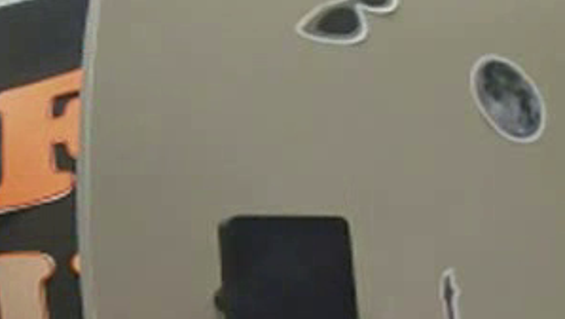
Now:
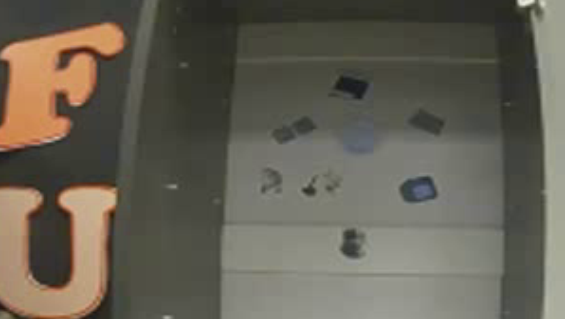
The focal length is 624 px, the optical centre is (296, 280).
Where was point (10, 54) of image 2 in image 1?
[0, 104]
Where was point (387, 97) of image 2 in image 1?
hidden
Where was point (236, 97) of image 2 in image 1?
hidden
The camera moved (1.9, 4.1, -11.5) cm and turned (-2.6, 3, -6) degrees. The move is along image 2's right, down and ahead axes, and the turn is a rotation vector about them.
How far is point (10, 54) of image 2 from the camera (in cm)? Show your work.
In image 1: (0, 104)
Lens distortion: too large to triangulate
Depth ≈ 115.4 cm
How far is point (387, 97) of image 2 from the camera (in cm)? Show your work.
In image 1: hidden, so can't triangulate
Depth ≈ 87.2 cm
